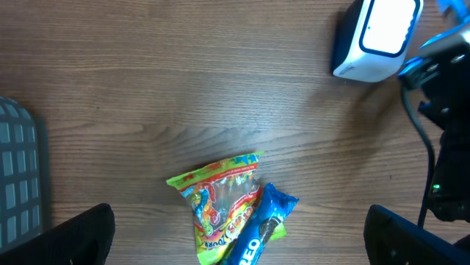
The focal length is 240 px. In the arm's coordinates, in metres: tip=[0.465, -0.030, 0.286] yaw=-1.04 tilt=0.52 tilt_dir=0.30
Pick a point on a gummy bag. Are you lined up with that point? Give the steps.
Gummy bag: pixel (219, 188)
Going straight down, the gripper lands at: (213, 164)
Gap right in the picture ~ 0.008 m
Gap up in the picture ~ -0.031 m
Picture right, in the arm's axes = (cos(yaw), sin(yaw)) = (cos(-1.04), sin(-1.04)) = (0.506, -0.862)
Picture up, in the arm's axes = (-sin(yaw), cos(yaw)) = (0.862, 0.506)
Move = gap right * picture right + gap up * picture up = 0.008 * (0.506, -0.862) + (-0.031) * (0.862, 0.506) = (-0.023, -0.023) m
Goal = tip + move = (0.465, -0.030) + (-0.023, -0.023) = (0.442, -0.053) m
Distance to move = sqrt((-0.023)**2 + (-0.023)**2) = 0.033 m
Lined up (within 0.02 m)? 0.033 >= 0.02, so no
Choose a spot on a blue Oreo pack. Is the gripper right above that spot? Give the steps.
Blue Oreo pack: pixel (275, 209)
Going straight down, the gripper lands at: (213, 164)
Gap right in the picture ~ 0.087 m
Gap up in the picture ~ -0.061 m
Picture right, in the arm's axes = (cos(yaw), sin(yaw)) = (cos(-1.04), sin(-1.04)) = (0.506, -0.862)
Picture up, in the arm's axes = (-sin(yaw), cos(yaw)) = (0.862, 0.506)
Move = gap right * picture right + gap up * picture up = 0.087 * (0.506, -0.862) + (-0.061) * (0.862, 0.506) = (-0.009, -0.106) m
Goal = tip + move = (0.465, -0.030) + (-0.009, -0.106) = (0.456, -0.136) m
Distance to move = sqrt((-0.009)**2 + (-0.106)**2) = 0.106 m
Lined up (within 0.02 m)? 0.106 >= 0.02, so no
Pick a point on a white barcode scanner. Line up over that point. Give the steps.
White barcode scanner: pixel (376, 26)
Going straight down, the gripper lands at: (213, 164)
Gap right in the picture ~ 0.229 m
Gap up in the picture ~ 0.199 m
Picture right, in the arm's axes = (cos(yaw), sin(yaw)) = (cos(-1.04), sin(-1.04)) = (0.506, -0.862)
Picture up, in the arm's axes = (-sin(yaw), cos(yaw)) = (0.862, 0.506)
Move = gap right * picture right + gap up * picture up = 0.229 * (0.506, -0.862) + 0.199 * (0.862, 0.506) = (0.287, -0.097) m
Goal = tip + move = (0.465, -0.030) + (0.287, -0.097) = (0.752, -0.127) m
Distance to move = sqrt(0.287**2 + (-0.097)**2) = 0.303 m
Lined up to begin with (within 0.02 m)? 0.303 >= 0.02, so no
